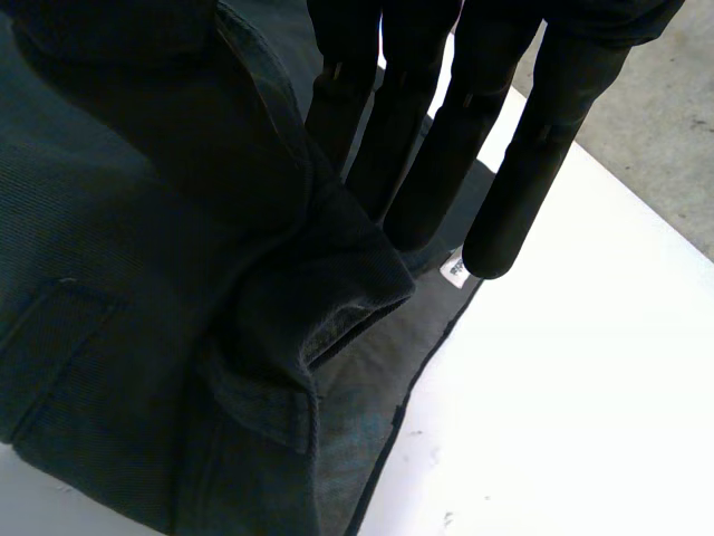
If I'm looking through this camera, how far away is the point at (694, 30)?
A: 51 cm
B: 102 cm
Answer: A
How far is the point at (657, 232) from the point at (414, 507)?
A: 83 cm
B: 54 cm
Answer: B
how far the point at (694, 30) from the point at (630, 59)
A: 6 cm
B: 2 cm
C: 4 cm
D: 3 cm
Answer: A
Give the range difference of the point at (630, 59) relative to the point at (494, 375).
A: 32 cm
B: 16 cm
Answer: A
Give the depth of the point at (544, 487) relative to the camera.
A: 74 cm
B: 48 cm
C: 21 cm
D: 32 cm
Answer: C
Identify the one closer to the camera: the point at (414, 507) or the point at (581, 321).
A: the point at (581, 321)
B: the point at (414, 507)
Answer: B
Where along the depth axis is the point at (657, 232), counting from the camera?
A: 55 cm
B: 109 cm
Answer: A
